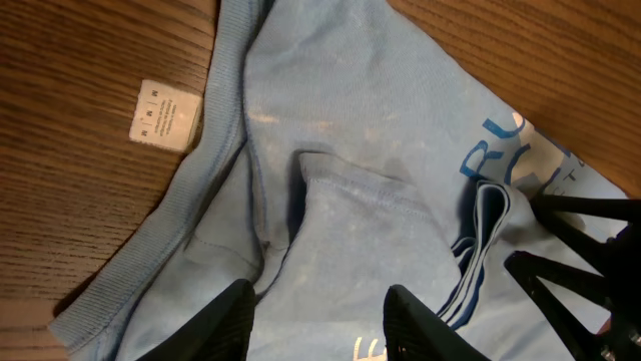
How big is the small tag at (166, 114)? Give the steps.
Actual size ≈ 2.6 cm
Edges: (159, 145), (173, 88)
Size in the image = sqrt((173 - 159)^2 + (145 - 88)^2) = 59 px
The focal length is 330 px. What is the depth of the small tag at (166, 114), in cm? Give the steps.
Distance = focal length * actual size / size in the image = 330 * 2.6 / 59 = 14.5 cm
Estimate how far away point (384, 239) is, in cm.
17.6
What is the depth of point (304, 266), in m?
0.161
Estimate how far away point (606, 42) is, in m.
0.238
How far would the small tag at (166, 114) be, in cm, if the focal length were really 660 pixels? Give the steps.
Distance = focal length * actual size / size in the image = 660 * 2.6 / 59 = 29.1 cm
